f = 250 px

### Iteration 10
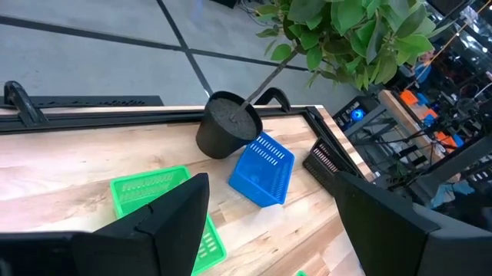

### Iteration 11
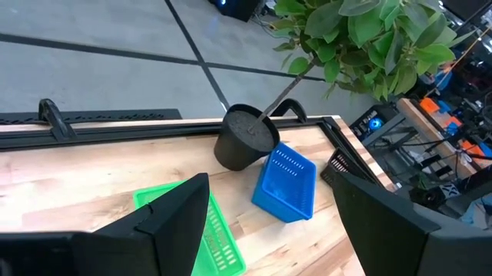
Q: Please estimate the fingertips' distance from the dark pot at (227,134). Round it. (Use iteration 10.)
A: 34 centimetres
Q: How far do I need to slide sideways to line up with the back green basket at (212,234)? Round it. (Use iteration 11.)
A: 7 centimetres left
